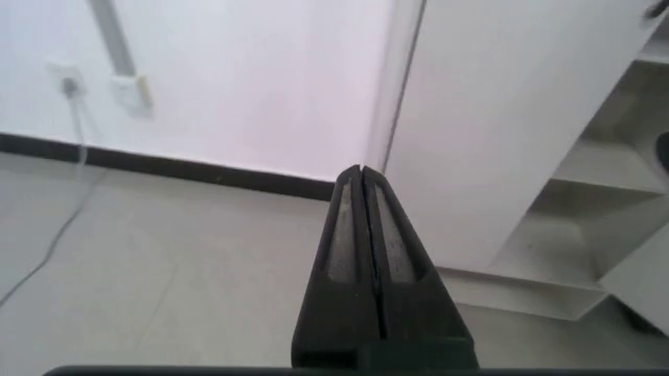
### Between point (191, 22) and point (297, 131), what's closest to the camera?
point (191, 22)

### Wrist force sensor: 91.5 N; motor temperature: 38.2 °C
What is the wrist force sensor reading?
The wrist force sensor reads 91.5 N.

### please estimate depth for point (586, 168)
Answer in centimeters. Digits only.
52.2

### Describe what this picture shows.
A black gripper points out over a pale floor toward a white wall with a dark baseboard, with a white panel and open shelves on the right.

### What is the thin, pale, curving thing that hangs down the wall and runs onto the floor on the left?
A power cord

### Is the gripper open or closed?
The gripper is closed.

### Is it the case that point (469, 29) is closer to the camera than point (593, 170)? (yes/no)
yes

